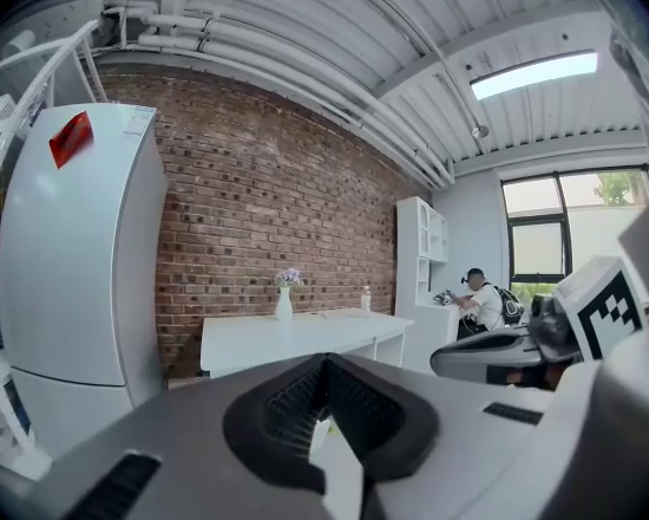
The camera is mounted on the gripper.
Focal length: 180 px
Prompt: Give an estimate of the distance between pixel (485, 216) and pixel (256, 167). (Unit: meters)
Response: about 3.02 m

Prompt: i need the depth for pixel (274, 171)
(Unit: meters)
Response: about 1.18 m

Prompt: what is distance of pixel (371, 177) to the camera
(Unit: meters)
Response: about 1.80 m

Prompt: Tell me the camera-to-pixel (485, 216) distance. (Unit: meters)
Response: about 2.09 m

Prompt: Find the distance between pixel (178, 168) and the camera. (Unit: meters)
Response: about 0.83 m

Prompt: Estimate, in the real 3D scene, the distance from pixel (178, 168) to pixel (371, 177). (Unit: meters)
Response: about 1.70 m

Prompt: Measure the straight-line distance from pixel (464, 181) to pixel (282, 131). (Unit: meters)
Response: about 2.84 m

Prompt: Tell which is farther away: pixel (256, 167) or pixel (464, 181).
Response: pixel (464, 181)

